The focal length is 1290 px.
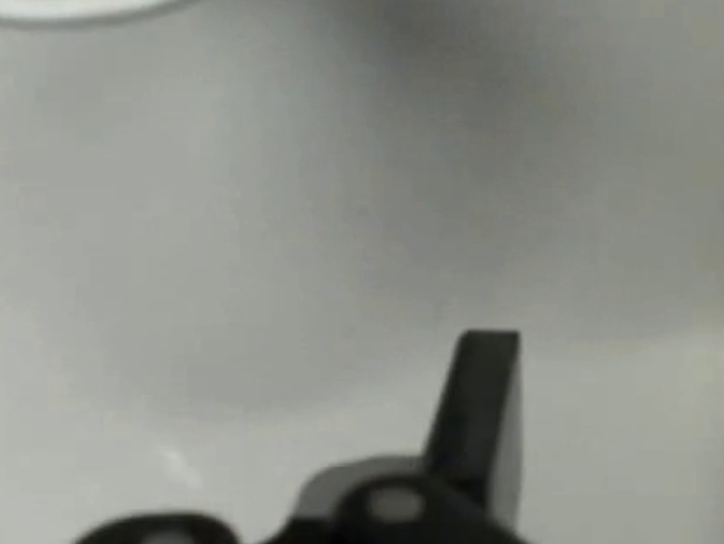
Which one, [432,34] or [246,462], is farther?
[246,462]

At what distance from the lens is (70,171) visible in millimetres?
258

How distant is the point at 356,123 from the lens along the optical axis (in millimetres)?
248

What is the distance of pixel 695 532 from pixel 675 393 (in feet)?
0.10

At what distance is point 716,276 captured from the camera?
0.24 m

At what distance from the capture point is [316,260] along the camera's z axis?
255 millimetres

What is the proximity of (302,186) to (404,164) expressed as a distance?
2.0 cm

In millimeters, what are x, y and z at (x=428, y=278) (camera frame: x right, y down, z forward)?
(13, 1, 252)

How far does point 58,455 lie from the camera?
0.886 ft

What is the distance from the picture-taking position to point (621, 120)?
240 millimetres

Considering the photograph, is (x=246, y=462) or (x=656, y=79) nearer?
(x=656, y=79)

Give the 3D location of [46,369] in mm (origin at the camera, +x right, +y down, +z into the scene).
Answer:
(-59, 19, 267)

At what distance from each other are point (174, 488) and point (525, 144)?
3.84 inches

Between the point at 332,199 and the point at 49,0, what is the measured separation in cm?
12.1

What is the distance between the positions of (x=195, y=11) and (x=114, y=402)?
0.08m

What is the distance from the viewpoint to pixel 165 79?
25.2 centimetres

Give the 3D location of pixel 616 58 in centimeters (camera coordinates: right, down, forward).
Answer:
(4.8, -4.0, 23.8)

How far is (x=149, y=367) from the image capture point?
264mm

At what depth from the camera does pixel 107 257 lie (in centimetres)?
26.1

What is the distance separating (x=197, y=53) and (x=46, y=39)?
0.03m
